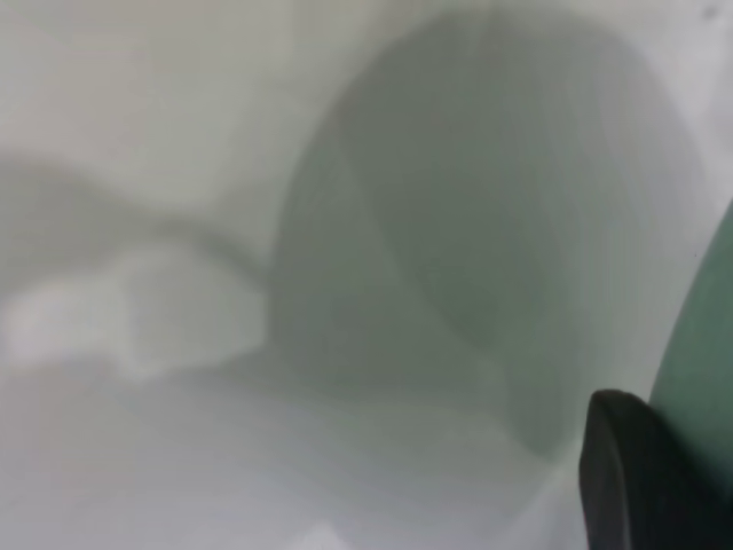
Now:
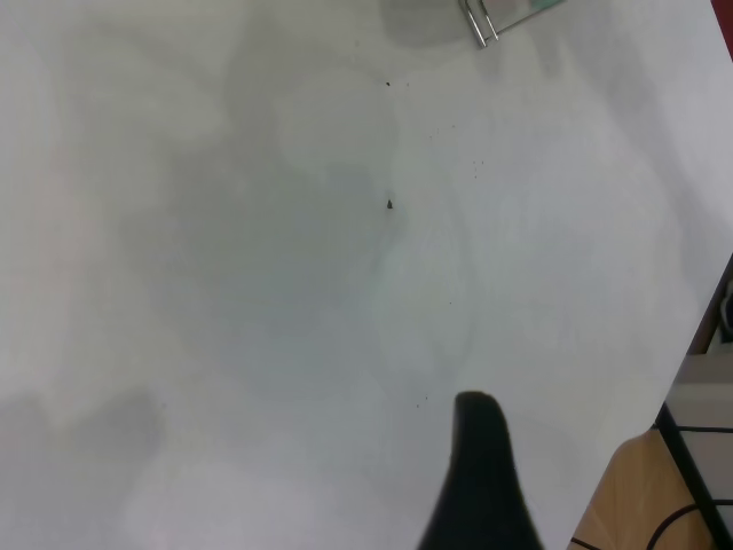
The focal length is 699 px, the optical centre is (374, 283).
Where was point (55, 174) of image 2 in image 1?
out of view
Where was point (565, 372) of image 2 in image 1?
out of view
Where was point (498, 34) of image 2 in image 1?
out of view
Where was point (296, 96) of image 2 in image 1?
out of view
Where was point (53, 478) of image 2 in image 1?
[349, 323]
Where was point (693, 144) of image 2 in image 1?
out of view
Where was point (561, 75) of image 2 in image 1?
out of view
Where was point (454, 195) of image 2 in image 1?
out of view
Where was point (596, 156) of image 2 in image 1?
out of view
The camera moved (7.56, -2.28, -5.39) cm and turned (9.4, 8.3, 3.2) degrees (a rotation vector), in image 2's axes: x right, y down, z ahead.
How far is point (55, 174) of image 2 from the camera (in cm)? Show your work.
Match in image 1: out of view, so can't triangulate
Depth ≈ 24.9 cm
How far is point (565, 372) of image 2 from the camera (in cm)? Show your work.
Match in image 1: out of view, so can't triangulate
Depth ≈ 47.5 cm
